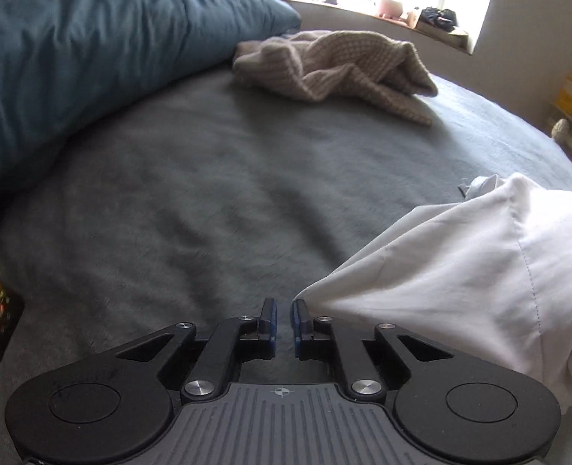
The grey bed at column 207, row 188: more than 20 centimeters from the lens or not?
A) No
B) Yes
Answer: B)
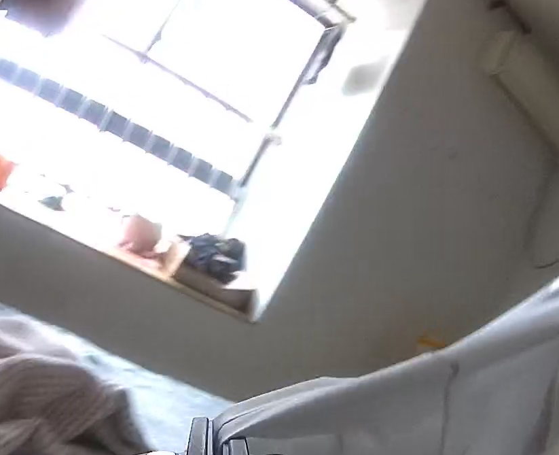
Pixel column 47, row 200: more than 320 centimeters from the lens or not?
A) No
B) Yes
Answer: A)
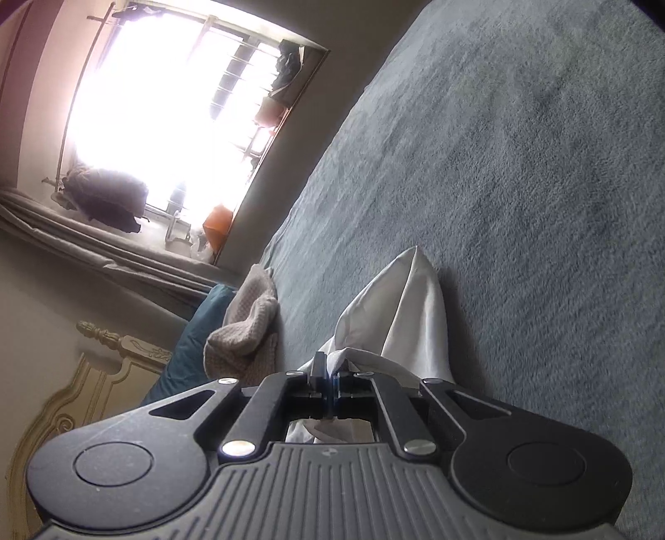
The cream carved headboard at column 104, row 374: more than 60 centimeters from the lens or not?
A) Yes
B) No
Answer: A)
